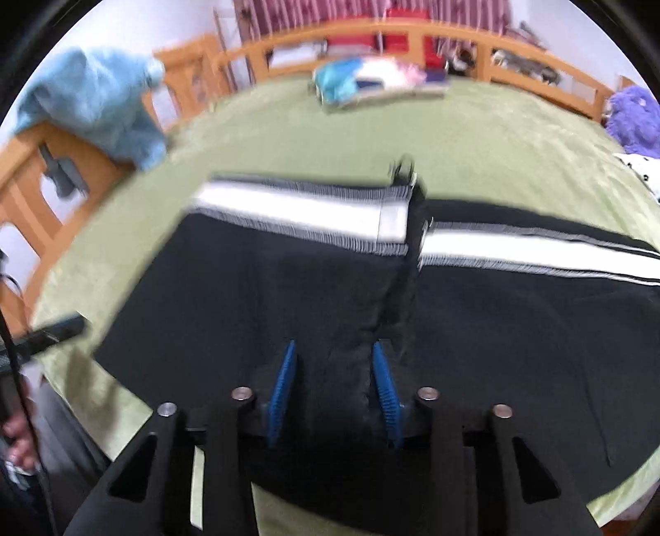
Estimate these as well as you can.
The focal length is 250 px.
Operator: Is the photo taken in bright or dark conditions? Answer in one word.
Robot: Bright
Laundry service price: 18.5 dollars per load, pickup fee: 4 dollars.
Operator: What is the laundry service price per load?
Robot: 18.5 dollars
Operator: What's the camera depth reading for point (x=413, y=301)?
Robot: ~15.9 centimeters.
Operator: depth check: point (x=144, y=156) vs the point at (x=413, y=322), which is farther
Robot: Point (x=144, y=156).
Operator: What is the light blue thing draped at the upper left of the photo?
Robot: A fluffy blue cloth or towel
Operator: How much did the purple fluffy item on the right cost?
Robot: Can't tell from the photo
